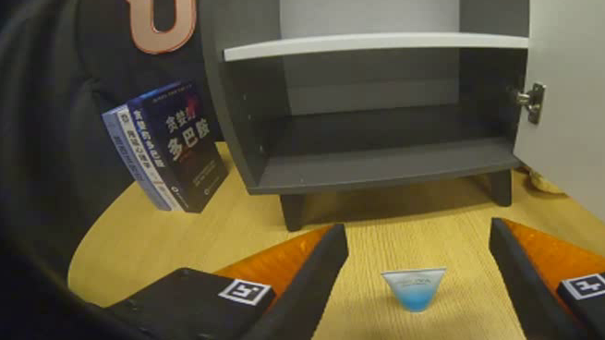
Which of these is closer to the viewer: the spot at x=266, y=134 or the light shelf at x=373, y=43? It's the light shelf at x=373, y=43.
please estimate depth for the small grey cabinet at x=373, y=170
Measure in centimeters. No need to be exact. The small grey cabinet at x=373, y=170 sits about 42 centimeters away.
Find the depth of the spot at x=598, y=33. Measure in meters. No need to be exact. Around 0.15 meters.
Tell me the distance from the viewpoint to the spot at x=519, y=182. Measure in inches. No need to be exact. 18 inches or so.
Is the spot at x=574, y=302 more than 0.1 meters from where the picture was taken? no
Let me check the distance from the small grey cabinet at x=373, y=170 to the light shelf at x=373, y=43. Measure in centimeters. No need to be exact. ~20 centimeters
